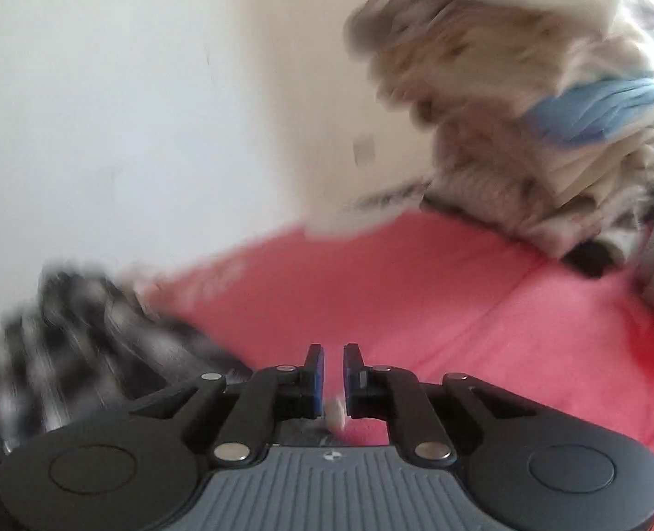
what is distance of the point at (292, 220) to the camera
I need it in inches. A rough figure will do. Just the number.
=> 45
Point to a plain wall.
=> (128, 92)
